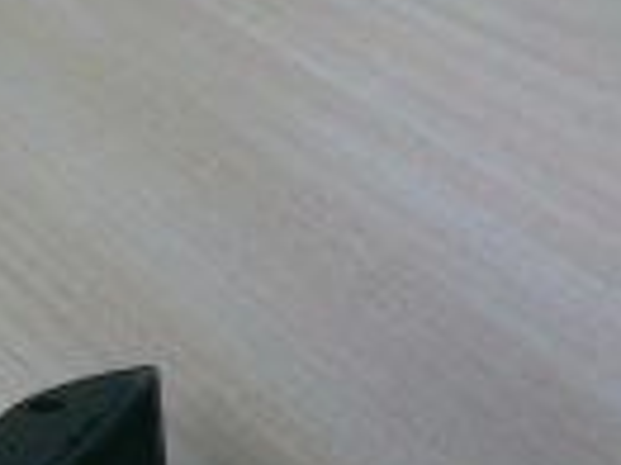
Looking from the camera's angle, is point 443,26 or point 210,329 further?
point 443,26

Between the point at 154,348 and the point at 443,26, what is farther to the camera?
the point at 443,26

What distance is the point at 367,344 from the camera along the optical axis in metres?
0.112

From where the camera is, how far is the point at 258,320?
4.56 inches

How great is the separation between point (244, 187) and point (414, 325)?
28mm

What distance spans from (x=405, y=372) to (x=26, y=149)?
0.185 feet

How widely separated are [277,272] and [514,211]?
0.092 ft

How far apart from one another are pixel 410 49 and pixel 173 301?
0.148 feet

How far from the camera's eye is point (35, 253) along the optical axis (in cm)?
12.6

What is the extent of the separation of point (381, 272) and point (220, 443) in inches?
1.02

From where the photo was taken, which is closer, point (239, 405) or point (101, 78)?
point (239, 405)

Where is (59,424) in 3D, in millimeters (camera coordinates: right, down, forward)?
(-18, 14, 78)

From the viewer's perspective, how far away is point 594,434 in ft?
0.333

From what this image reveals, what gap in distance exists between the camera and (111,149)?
133 millimetres

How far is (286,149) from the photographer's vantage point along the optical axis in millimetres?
129

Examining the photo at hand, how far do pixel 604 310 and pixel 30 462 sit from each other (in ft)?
0.207

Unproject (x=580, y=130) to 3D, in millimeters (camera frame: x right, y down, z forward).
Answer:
(33, -13, 124)

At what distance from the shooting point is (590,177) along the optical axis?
0.393ft

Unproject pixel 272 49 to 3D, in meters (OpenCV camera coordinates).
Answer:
(-0.004, -0.023, 0.139)

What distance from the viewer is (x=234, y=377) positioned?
0.112m

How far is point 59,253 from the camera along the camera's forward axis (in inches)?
4.93
